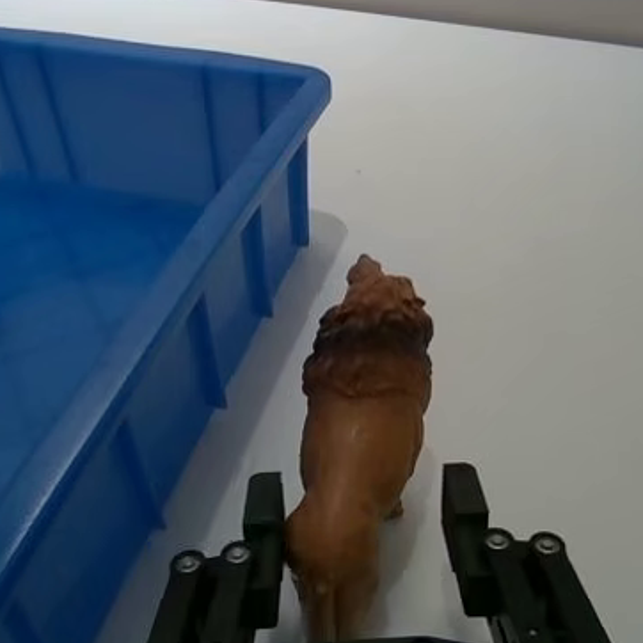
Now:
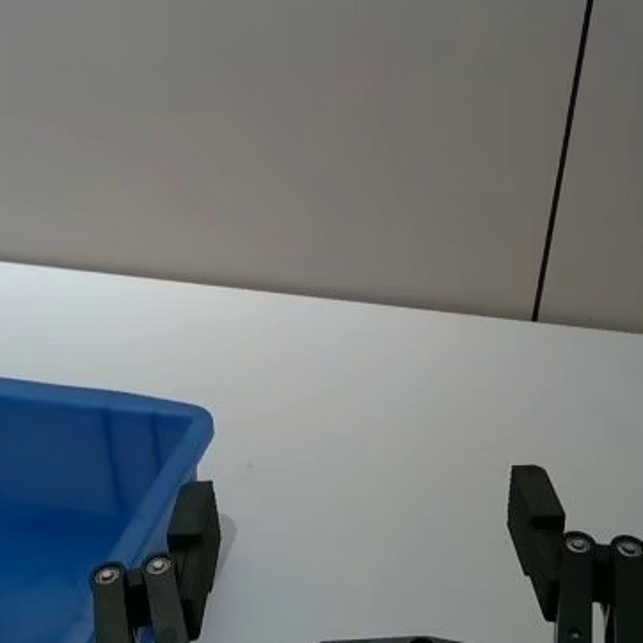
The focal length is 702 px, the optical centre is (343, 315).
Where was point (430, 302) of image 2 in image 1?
[562, 30]
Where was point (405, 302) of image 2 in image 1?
[532, 30]
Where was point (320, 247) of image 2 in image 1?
out of view
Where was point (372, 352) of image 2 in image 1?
[494, 74]
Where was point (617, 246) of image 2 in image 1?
out of view
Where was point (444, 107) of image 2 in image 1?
out of view
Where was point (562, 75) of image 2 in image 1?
out of view
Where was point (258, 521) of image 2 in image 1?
[372, 223]
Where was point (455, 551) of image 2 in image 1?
[599, 263]
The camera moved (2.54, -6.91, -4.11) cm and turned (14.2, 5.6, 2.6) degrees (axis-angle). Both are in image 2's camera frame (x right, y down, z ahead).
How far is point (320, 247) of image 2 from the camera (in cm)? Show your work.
Match in image 1: out of view, so can't triangulate
Depth by eye ≈ 58.4 cm
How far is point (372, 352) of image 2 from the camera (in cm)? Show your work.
Match in image 1: (494, 74)
Lens distortion: small
Corrected for the turn = (494, 74) rotated by (-14.2, -5.6, -2.6) degrees = (411, 254)
Parallax in y = 254 − 352 = -98 px
Pixels from centre = 254 − 315 = -61 px
Depth = (focal length × move down − pixels from centre × move ahead) / parallax = (702 × (-6.91) − (-61) × (-4.11)) / (-98) = (-4850.82 − 250.71) / (-98) = -5101.53 / (-98) = 52.1 cm
